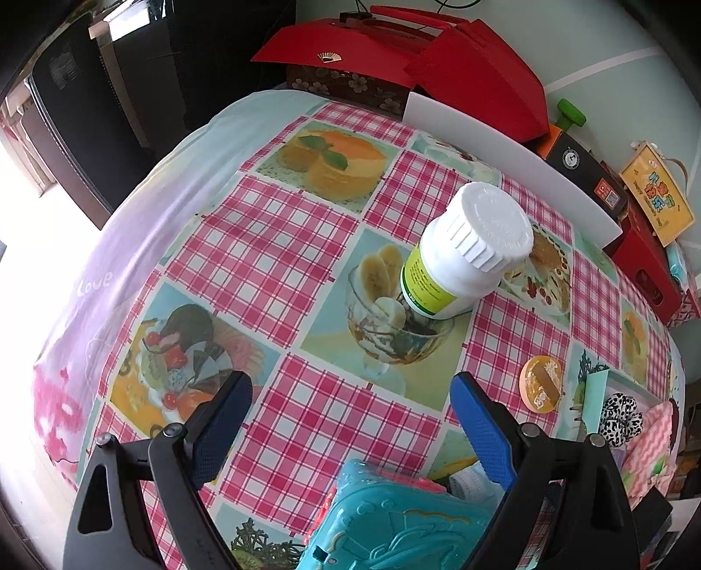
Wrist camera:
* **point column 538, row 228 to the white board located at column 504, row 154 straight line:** 0.129 m.
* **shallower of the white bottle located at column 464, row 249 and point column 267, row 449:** The white bottle located at column 464, row 249.
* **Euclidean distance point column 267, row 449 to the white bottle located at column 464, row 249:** 0.172 m.
